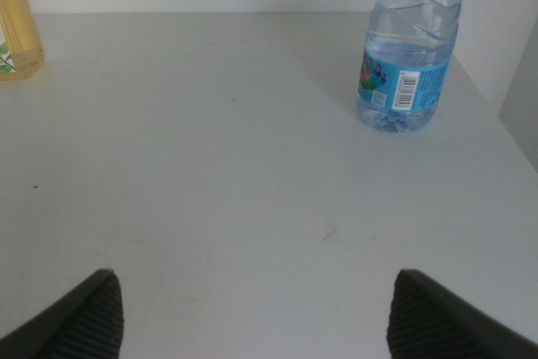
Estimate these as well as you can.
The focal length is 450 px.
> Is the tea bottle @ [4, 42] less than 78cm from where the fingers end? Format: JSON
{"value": true}
